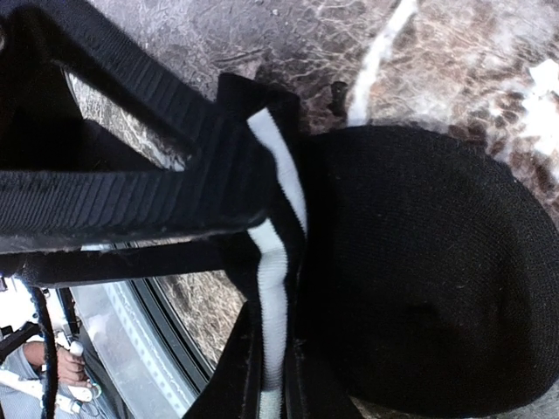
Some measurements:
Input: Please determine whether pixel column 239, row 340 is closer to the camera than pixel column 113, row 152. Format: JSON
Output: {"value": true}
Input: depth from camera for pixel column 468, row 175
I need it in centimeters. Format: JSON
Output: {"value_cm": 5.0}
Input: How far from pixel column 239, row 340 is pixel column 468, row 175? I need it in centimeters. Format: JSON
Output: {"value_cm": 5.8}
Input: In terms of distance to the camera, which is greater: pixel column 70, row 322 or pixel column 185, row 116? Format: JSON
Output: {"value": "pixel column 70, row 322"}
